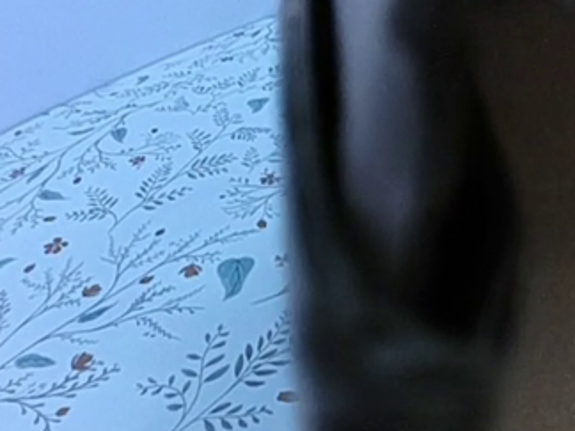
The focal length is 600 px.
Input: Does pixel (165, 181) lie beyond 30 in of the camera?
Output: No
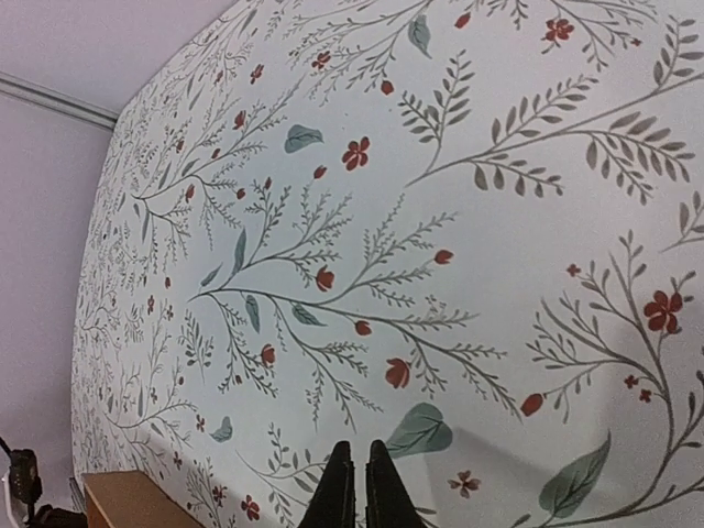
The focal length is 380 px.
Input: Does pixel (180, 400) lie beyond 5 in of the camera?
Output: Yes
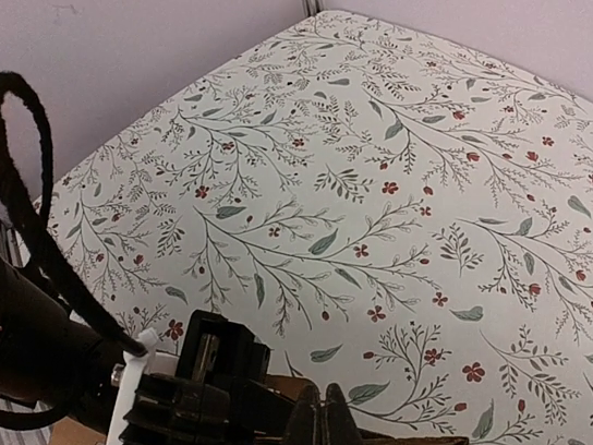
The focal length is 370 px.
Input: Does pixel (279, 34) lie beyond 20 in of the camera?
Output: Yes
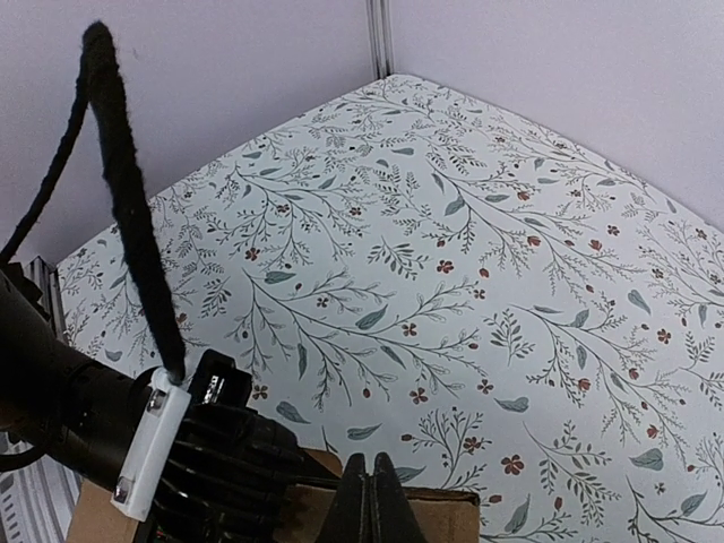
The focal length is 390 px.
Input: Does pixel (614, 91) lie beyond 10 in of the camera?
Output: Yes
